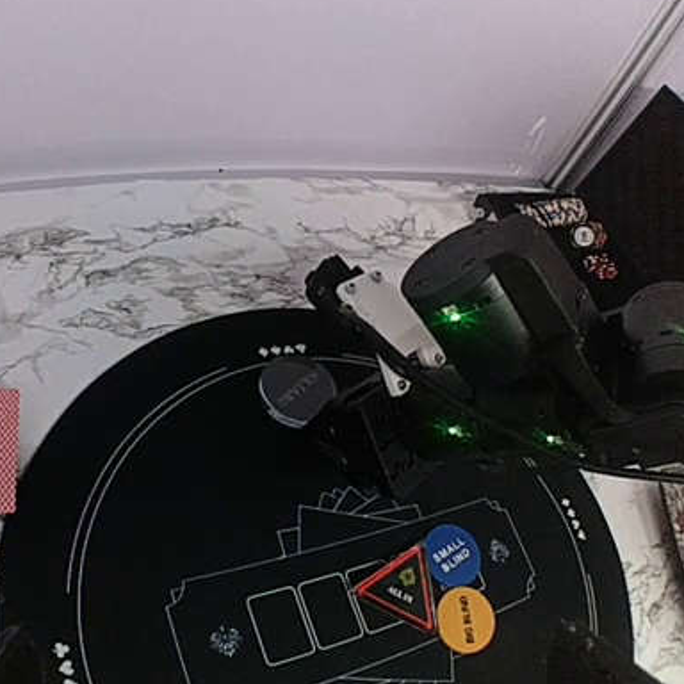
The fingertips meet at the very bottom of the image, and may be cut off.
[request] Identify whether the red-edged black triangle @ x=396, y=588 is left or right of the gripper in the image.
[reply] right
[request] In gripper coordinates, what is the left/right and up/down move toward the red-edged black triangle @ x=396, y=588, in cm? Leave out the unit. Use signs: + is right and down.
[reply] 7.2, 21.8
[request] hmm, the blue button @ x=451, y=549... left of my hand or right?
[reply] right
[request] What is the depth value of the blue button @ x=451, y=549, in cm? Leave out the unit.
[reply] 41.3
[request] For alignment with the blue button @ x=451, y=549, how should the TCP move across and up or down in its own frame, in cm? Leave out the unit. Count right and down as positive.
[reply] 11.8, 21.3
